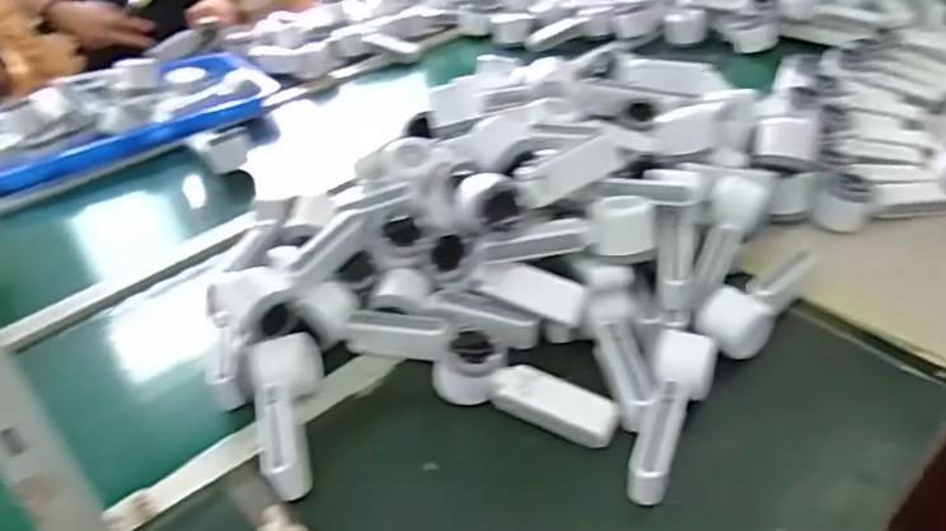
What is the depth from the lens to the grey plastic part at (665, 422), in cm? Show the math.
Edges: (688, 332), (654, 505)
Real span across the line of sight ≈ 15.0 cm
Apparent span = √((688 - 654)² + (505 - 332)²) = 176 px
Focal length ≈ 740 px
Distance = focal length × real span / apparent span = 740 × 15.0 / 176 = 63.1 cm
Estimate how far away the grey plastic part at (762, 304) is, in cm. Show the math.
Edges: (804, 251), (731, 358)
Real span across the line of sight ≈ 13.0 cm
Apparent span = √((804 - 731)² + (358 - 251)²) = 130 px
Distance = focal length × real span / apparent span = 740 × 13.0 / 130 = 74.0 cm
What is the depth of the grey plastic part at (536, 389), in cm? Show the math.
Edges: (442, 354), (611, 439)
Real span across the line of sight ≈ 16.9 cm
Apparent span = √((611 - 442)² + (439 - 354)²) = 189 px
Distance = focal length × real span / apparent span = 740 × 16.9 / 189 = 66.2 cm
